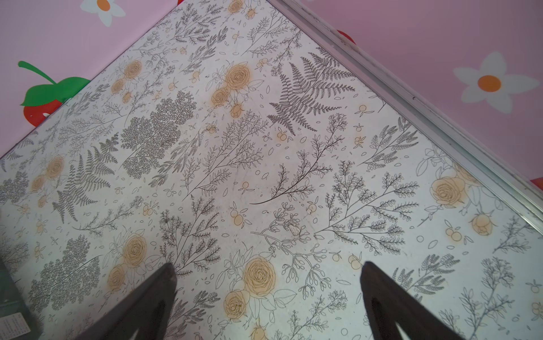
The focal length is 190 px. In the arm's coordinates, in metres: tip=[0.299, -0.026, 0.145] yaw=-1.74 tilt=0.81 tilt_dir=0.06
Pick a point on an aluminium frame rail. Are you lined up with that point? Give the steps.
Aluminium frame rail: at (411, 97)
Going straight down, the gripper lands at: (295, 252)
Error right in the picture ~ 0.172 m
Error up in the picture ~ 0.197 m
Picture right, in the arm's axes = (cos(yaw), sin(yaw)) = (cos(-1.74), sin(-1.74)) = (-0.168, -0.986)
Picture up, in the arm's axes = (-sin(yaw), cos(yaw)) = (0.986, -0.168)
Move = error right * picture right + error up * picture up = 0.172 * (-0.168, -0.986) + 0.197 * (0.986, -0.168) = (0.165, -0.203) m
Goal = tip + move = (0.299, -0.026) + (0.165, -0.203) = (0.464, -0.229) m
Distance to move = sqrt(0.165**2 + (-0.203)**2) = 0.262 m
Lined up (within 0.02 m)? 0.262 >= 0.02, so no
